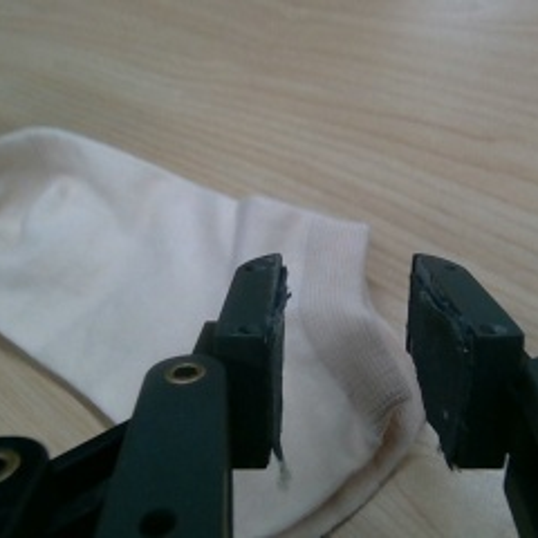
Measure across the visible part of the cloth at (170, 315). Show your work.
Actual size ≈ 8.8 cm
Opposite edges: (96, 404), (268, 199)
Size in pixels = √((268 − 96)² + (404 − 199)²) = 268 px
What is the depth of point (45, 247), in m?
0.187
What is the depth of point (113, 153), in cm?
20.1
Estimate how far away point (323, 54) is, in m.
0.248
